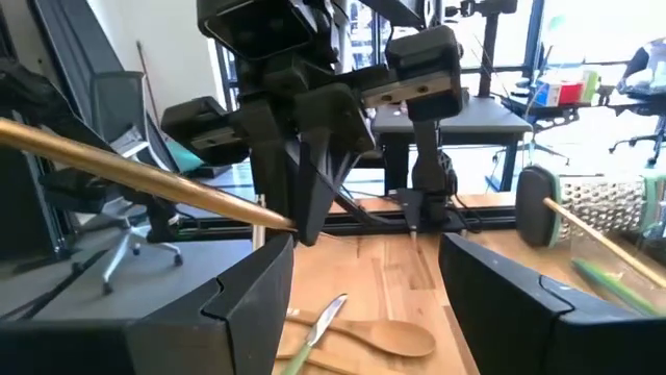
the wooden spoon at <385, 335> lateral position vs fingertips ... 5.7 cm to the right
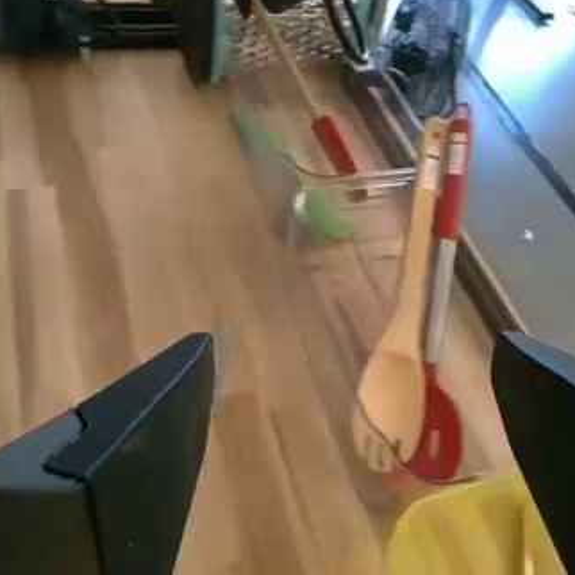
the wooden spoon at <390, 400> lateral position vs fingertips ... 5.4 cm to the right
